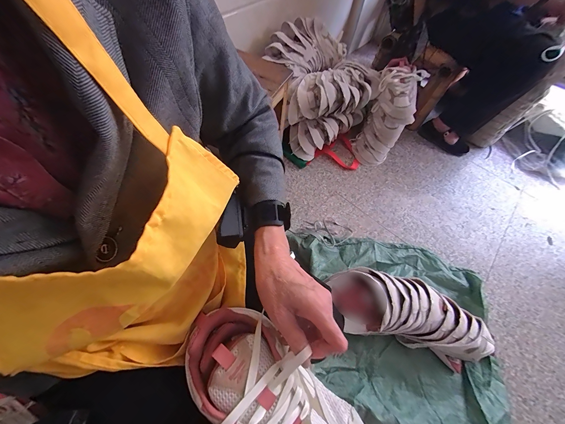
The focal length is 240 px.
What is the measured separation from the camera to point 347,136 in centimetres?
101.0

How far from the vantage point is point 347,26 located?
1118mm

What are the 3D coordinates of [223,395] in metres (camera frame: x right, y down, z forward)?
(-0.061, 0.191, 0.249)

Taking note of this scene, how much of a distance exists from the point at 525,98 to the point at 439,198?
37.7 centimetres

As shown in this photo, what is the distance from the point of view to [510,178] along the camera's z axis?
907mm

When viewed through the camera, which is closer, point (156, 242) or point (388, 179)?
point (156, 242)

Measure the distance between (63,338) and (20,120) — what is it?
164mm

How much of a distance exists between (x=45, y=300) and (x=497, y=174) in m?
1.264

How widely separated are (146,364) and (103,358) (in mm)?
44

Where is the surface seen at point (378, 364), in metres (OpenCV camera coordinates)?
(0.249, 0.396, 0.620)

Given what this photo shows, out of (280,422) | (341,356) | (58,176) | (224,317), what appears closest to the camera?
(58,176)

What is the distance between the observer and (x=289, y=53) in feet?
2.673

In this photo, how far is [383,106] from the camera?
0.822 meters

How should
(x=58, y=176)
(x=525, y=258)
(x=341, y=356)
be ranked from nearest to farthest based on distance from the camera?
1. (x=58, y=176)
2. (x=341, y=356)
3. (x=525, y=258)

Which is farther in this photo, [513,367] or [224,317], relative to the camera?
[513,367]

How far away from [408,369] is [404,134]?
33.47 inches

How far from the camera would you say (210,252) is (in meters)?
0.328

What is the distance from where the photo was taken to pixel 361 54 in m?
1.207

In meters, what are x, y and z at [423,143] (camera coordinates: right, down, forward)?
(0.578, -0.280, 0.977)

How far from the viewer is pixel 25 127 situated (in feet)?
0.459

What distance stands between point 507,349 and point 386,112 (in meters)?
0.776

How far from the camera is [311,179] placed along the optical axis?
35.54 inches

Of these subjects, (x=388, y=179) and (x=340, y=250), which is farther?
(x=388, y=179)
